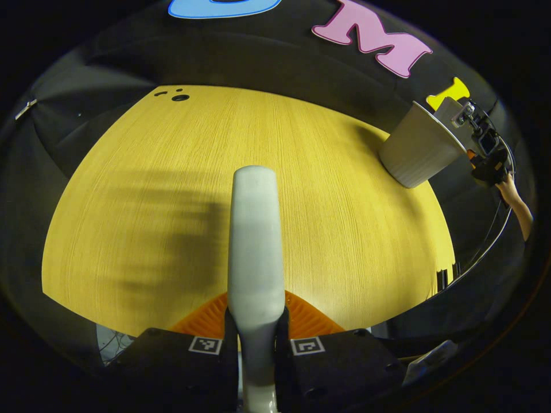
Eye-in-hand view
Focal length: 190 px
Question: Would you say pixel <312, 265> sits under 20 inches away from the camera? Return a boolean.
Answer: true

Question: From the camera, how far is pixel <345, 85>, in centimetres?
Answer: 45.2 centimetres

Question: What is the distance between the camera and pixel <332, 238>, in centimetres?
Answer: 29.2 centimetres

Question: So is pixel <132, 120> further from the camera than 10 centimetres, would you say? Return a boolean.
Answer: true

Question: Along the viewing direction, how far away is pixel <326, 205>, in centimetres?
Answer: 32.4 centimetres

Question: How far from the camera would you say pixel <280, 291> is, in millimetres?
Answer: 103 millimetres

